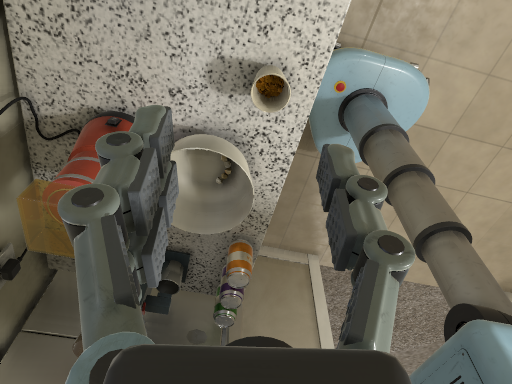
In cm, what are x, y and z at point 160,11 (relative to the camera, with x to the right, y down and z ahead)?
(-16.7, -31.6, 58.9)

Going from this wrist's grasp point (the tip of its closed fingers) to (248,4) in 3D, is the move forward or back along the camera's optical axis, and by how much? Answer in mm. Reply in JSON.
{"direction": "forward", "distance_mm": 435}

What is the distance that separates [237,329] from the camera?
1041mm

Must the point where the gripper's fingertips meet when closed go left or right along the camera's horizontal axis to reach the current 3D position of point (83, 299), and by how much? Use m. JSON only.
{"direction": "left", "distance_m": 0.033}

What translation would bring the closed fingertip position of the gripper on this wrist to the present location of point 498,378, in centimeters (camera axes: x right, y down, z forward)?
(29.9, 23.8, 26.4)

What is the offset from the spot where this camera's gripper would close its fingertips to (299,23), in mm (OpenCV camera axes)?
(81, -288, 452)

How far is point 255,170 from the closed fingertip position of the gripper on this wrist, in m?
0.637

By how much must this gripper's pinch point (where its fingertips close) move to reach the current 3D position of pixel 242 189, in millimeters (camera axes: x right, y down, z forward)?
(-27, 6, 620)

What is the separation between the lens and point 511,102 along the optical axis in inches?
63.41

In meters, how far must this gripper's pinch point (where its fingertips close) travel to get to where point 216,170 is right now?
0.641

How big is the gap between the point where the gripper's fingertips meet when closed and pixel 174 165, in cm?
3.3

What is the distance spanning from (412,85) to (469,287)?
3.058ft

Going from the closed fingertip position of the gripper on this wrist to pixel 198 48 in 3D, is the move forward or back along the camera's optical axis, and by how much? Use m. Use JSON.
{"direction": "forward", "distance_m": 0.479}

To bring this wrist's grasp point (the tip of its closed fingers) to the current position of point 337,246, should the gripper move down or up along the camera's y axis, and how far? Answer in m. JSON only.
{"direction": "down", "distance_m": 0.030}

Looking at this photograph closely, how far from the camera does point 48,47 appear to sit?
0.627m

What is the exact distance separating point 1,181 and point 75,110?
8.63 inches

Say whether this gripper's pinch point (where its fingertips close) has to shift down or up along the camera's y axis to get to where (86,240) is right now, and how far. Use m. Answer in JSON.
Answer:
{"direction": "down", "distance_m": 0.023}

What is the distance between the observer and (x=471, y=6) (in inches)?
54.13

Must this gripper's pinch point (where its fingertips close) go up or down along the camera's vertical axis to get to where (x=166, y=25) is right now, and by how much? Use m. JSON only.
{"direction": "up", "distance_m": 0.287}

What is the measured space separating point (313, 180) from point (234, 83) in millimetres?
1293
